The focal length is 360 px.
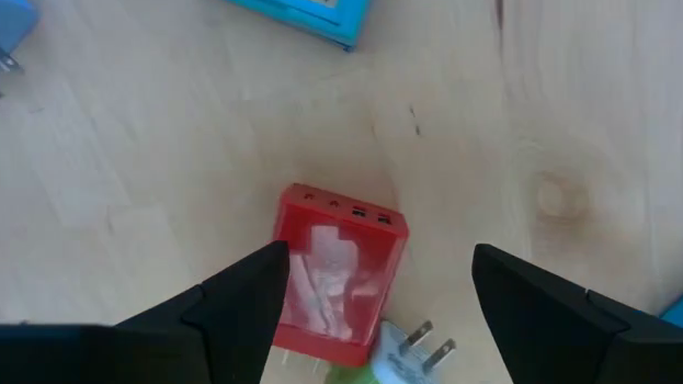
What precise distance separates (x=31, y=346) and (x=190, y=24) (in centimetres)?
12.4

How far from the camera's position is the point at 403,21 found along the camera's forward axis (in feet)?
0.415

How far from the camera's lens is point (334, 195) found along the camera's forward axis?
0.139m

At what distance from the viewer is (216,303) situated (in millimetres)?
67

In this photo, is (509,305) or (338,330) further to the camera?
(338,330)

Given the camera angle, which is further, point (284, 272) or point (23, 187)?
point (23, 187)

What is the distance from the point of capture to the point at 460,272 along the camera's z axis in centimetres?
14.8

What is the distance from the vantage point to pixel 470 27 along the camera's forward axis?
12.6 centimetres

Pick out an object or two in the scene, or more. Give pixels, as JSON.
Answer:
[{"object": "clear window", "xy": [338, 273]}]

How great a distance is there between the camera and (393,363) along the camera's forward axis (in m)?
0.130

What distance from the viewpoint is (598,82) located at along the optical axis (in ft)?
0.420

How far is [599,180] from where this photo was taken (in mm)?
136

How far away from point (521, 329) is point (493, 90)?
87 mm

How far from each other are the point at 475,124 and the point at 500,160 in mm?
18

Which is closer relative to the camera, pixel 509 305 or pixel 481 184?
pixel 509 305

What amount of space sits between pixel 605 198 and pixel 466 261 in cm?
6.0

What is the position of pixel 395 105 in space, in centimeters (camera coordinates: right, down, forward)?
(2.0, -3.2, 13.4)

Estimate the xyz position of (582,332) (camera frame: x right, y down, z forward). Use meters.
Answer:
(0.043, 0.025, 0.062)
